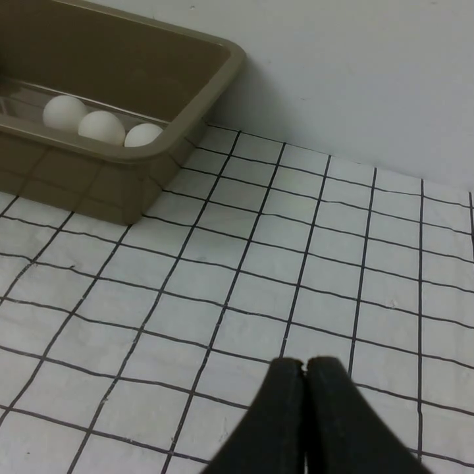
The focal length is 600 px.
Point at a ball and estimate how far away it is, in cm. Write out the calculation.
Pixel: (66, 110)
Edges: (44, 108), (83, 117)
Span in the image = sqrt((83 - 44)^2 + (117 - 108)^2) = 40 px
True span: about 3.4 cm
Distance from the camera = focal length * true span / span in the image = 600 * 3.4 / 40 = 51.0 cm
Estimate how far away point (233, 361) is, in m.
0.397
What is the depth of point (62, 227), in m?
0.469
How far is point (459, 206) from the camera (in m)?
0.576
